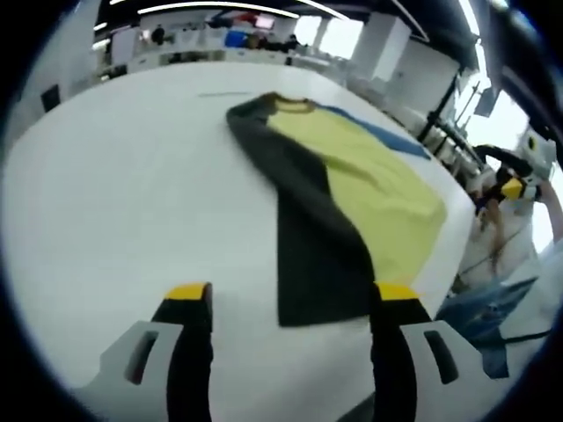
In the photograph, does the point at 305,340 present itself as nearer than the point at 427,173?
Yes

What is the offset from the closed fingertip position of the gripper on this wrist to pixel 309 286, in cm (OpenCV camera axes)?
(2.0, 1.6, 2.1)

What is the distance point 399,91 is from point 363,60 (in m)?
1.27

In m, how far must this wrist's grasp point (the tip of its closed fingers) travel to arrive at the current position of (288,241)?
0.05

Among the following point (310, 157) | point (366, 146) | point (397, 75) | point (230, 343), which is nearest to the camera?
point (230, 343)

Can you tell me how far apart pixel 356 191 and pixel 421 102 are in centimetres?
480.3

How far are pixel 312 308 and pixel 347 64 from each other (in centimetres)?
269.1

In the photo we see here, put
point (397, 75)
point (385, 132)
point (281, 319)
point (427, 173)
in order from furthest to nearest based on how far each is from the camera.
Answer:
1. point (397, 75)
2. point (385, 132)
3. point (427, 173)
4. point (281, 319)

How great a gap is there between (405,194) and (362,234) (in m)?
0.15

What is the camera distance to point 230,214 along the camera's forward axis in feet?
0.57

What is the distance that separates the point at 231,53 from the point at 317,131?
214.6cm

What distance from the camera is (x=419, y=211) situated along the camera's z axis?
0.823 feet

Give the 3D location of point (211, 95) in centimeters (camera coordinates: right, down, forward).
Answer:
(-18.4, -26.3, 36.1)

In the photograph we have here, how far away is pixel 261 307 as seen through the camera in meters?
0.13

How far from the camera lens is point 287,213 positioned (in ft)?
0.62

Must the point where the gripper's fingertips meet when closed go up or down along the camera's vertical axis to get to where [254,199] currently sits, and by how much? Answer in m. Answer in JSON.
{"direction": "up", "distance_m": 0.058}

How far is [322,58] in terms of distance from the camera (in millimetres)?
3391

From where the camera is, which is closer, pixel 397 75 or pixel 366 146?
pixel 366 146

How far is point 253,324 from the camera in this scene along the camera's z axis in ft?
0.38

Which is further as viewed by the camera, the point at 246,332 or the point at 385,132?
the point at 385,132

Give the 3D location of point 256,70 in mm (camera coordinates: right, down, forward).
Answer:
(-140, -581, 644)

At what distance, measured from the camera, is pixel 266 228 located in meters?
0.18

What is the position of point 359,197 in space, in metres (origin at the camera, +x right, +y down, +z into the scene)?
(0.094, -0.011, 0.237)

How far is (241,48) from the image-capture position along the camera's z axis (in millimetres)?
1550

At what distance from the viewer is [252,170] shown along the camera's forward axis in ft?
0.73

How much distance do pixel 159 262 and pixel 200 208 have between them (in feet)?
0.22

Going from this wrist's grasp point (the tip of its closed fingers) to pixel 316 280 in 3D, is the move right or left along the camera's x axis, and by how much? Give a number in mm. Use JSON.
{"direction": "right", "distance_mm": 26}
